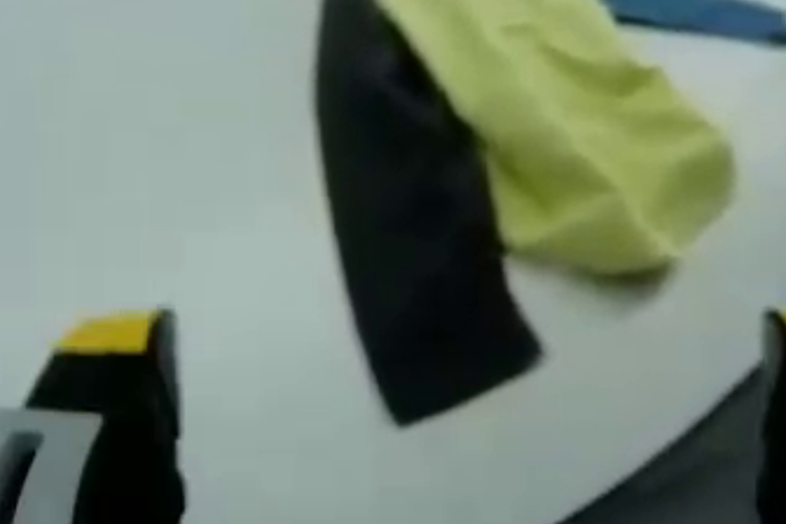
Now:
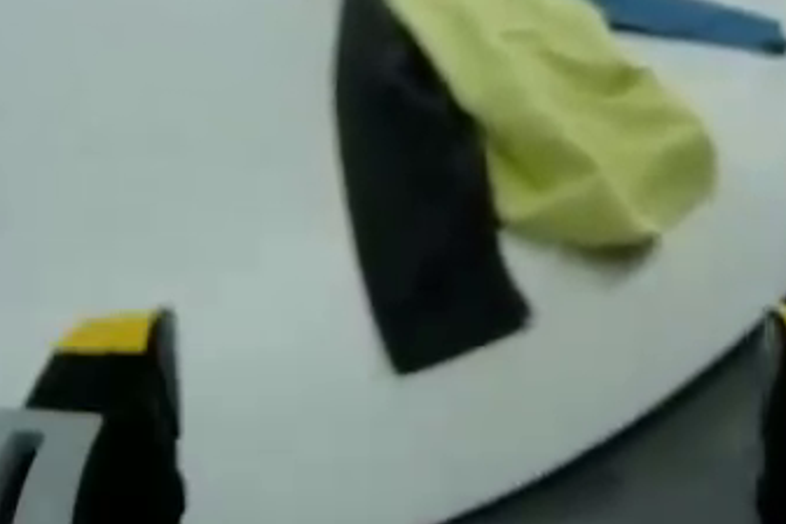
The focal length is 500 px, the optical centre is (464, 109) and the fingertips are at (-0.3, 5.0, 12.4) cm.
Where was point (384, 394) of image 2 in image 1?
[383, 441]
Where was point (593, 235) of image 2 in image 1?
[608, 261]
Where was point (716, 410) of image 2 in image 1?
[735, 436]
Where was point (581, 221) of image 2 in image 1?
[595, 245]
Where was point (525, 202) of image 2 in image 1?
[532, 225]
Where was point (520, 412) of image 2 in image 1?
[531, 460]
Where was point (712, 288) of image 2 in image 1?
[730, 311]
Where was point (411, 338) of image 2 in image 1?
[409, 383]
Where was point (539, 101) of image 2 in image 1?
[545, 109]
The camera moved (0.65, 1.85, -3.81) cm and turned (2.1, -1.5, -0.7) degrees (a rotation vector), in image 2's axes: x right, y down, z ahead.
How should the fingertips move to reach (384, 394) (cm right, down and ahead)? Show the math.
Match in image 1: (383, 441)
Lens distortion: too large to triangulate
Estimated depth ≈ 23.2 cm
Right of the camera ≈ -4.2 cm
Down from the camera ≈ 15.1 cm
From the fingertips = (right, down, depth) − fingertips = (-4.2, 15.1, 23.2) − (-0.3, 5.0, 12.4) = (-3.9, 10.1, 10.8) cm
If I closed now, would that point be between the fingertips? no
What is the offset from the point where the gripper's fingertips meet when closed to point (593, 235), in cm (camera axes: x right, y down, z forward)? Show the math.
Match in image 1: (608, 261)
Lens distortion: too large to triangulate
Estimated depth ≈ 30.5 cm
Right of the camera ≈ 8.2 cm
Down from the camera ≈ 8.0 cm
From the fingertips = (right, down, depth) − fingertips = (8.2, 8.0, 30.5) − (-0.3, 5.0, 12.4) = (8.5, 3.0, 18.1) cm
If I closed now, would that point be between the fingertips? no
